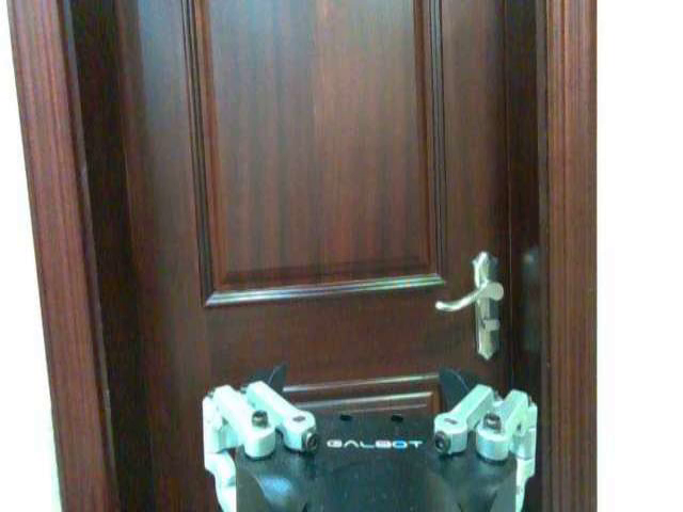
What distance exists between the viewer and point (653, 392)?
538 mm

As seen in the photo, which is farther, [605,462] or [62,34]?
[605,462]

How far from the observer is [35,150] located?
50.0 centimetres

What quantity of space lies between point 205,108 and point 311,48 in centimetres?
20.0

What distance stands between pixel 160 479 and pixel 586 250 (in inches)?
30.28

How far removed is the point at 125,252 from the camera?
1.915 ft

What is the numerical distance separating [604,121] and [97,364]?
0.813 meters

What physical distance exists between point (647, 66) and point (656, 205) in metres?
0.156

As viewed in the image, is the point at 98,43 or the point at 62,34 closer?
the point at 62,34

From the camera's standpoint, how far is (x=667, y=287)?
53.1 centimetres

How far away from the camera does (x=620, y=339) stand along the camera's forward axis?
1.753 ft

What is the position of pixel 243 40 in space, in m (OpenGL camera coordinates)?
(-0.176, 0.286, -0.602)

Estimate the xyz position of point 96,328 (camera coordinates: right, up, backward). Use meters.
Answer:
(-0.374, -0.077, -0.522)

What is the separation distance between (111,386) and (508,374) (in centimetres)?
66.1

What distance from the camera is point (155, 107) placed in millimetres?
602

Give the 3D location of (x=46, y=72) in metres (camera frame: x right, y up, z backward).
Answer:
(-0.426, 0.201, -0.496)

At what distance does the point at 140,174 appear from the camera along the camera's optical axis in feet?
1.985

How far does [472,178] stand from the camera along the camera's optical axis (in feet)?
2.020

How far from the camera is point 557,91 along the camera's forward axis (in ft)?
1.652

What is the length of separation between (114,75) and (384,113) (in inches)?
18.00
